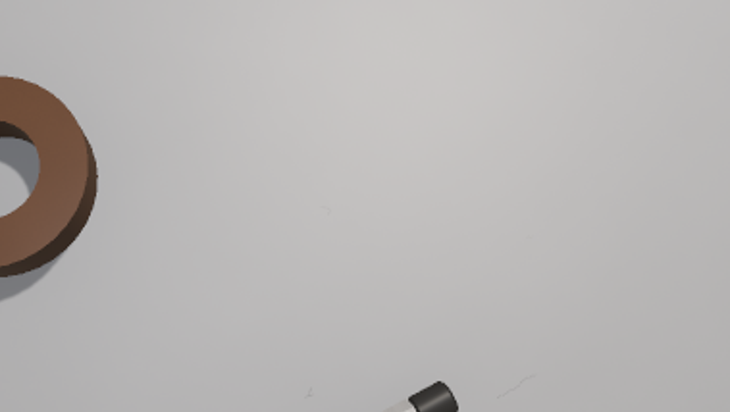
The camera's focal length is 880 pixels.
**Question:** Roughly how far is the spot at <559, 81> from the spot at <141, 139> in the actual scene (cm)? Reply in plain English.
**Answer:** Straight line: 14.5 centimeters.

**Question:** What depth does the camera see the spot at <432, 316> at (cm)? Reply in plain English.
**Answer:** It's roughly 28.9 centimeters from the lens.

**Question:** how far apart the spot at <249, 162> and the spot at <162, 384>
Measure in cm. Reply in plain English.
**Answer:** Straight line: 7.6 centimeters.

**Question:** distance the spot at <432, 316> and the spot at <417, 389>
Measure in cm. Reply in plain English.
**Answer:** I get 2.3 centimeters.

